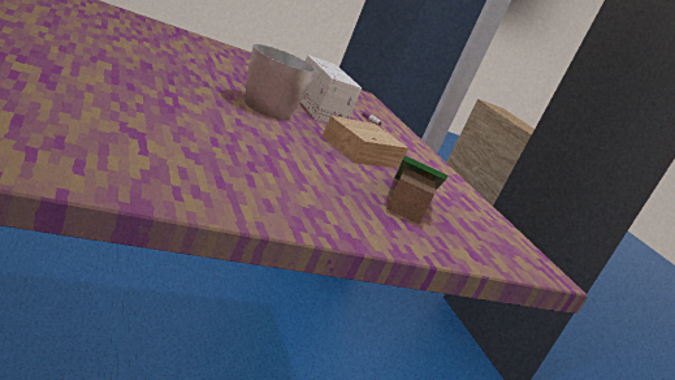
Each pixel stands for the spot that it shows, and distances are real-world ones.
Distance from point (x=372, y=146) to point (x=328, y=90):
15 centimetres
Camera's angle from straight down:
70°
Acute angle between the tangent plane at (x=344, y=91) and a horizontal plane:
89°
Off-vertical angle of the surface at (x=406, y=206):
0°
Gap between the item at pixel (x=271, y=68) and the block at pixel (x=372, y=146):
5 centimetres
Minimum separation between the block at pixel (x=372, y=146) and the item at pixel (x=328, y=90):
5 centimetres
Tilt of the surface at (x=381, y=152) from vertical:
0°
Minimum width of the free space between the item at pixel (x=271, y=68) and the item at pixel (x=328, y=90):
4 centimetres
